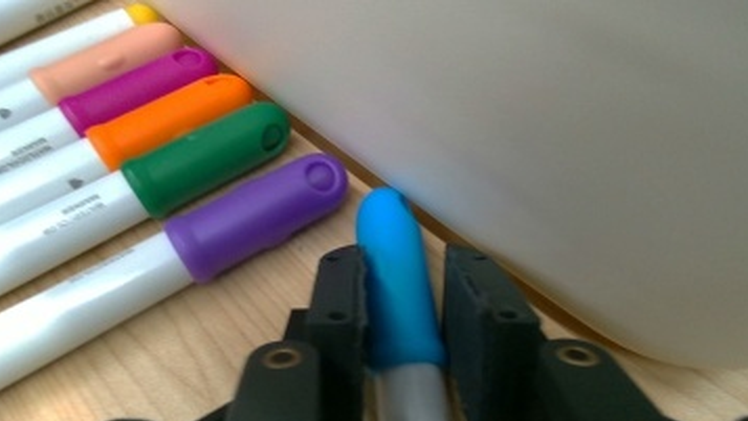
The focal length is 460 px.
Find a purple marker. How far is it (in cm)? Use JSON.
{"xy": [279, 204], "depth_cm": 11.5}
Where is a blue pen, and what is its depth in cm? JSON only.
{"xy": [405, 348], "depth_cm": 8.6}
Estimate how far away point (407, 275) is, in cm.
9.3
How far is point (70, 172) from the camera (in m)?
0.120
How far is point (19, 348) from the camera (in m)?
0.096
